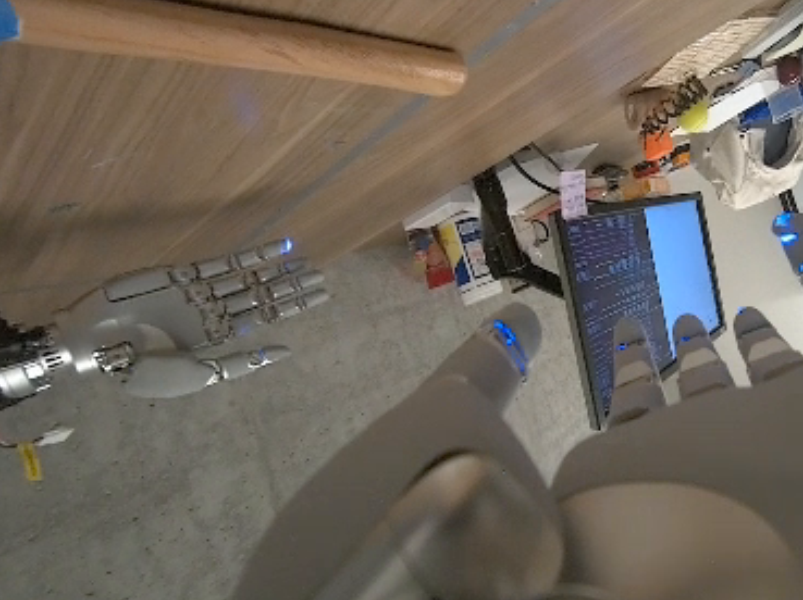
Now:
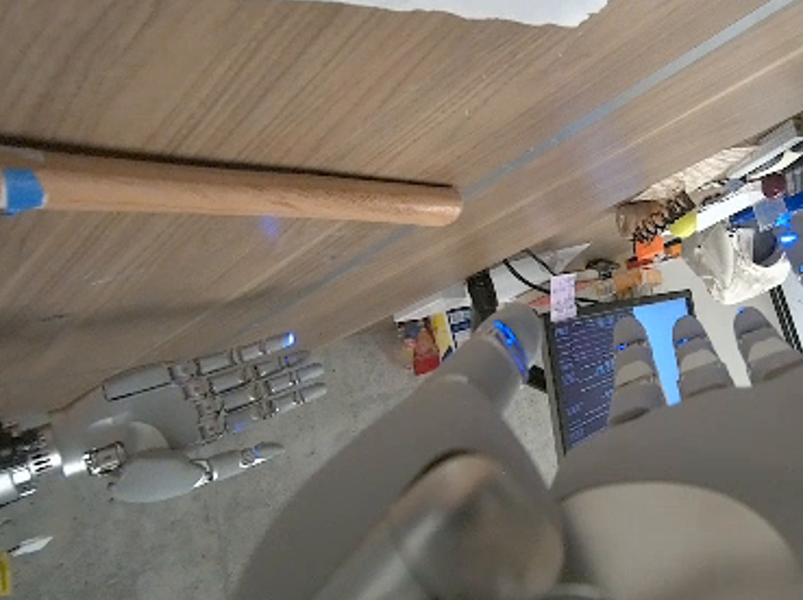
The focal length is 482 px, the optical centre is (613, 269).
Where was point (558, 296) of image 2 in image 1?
[568, 194]
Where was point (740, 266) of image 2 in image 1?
[751, 168]
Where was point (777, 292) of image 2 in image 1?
[788, 196]
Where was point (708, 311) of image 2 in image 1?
[718, 220]
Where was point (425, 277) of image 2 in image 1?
[431, 174]
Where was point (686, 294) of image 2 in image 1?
[697, 197]
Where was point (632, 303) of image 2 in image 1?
[642, 203]
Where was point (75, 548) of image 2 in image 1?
[128, 447]
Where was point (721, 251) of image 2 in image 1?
[731, 153]
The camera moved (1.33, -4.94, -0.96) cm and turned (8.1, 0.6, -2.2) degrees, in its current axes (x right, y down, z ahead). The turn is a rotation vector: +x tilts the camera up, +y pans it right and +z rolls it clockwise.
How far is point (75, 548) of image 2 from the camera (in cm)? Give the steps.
Same point in image 1: (128, 447)
Lens distortion: small, but non-square pixels can throw off triangulation
Depth by eye ~ 72.9 cm
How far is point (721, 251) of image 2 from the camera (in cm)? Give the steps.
Same point in image 1: (731, 153)
Lens distortion: small, but non-square pixels can throw off triangulation
Depth by eye ~ 152.8 cm
